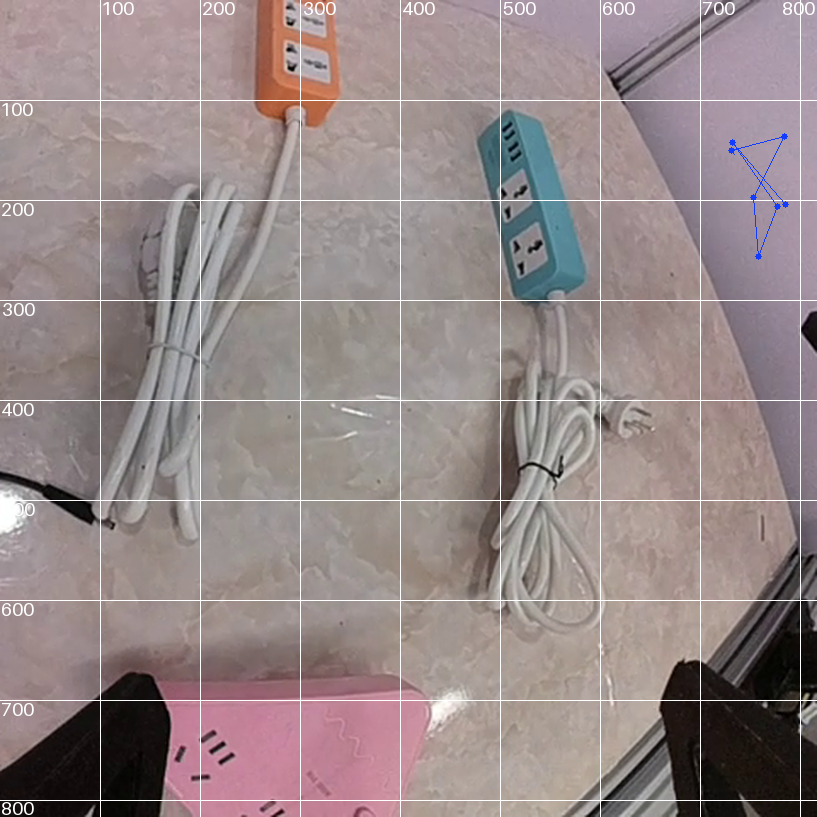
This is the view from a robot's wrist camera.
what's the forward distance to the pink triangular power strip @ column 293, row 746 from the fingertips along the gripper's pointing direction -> 7.6 cm
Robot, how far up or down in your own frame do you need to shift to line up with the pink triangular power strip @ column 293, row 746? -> down by 13.8 cm
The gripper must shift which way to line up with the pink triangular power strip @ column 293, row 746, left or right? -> left
